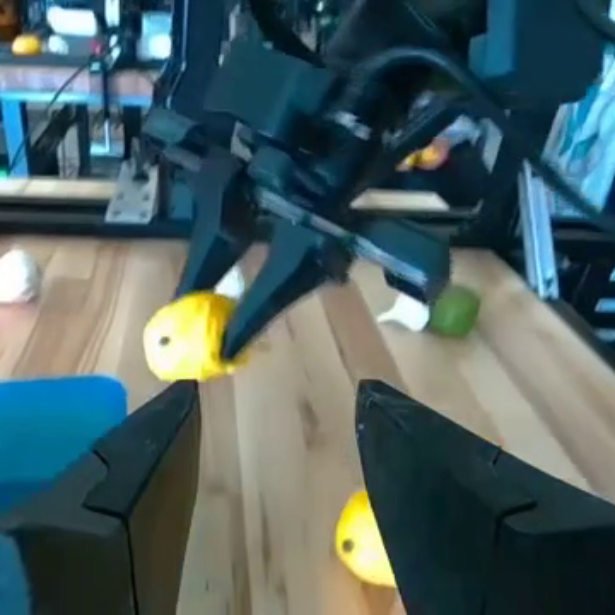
(1) If a robot mixed up left and right and fetched what it thought was the right one of the green fruit at (456, 308) and the yellow lemon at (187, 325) in this image, which would it bring, the green fruit at (456, 308) or the yellow lemon?
Solution: the yellow lemon
(2) To make space for a caption beside the green fruit at (456, 308), away from the yellow lemon, should the image be padded on the left or right edge?
Solution: right
(3) Would the yellow lemon need a longer hook than the green fruit at (456, 308) to pull it in to the camera?
Solution: no
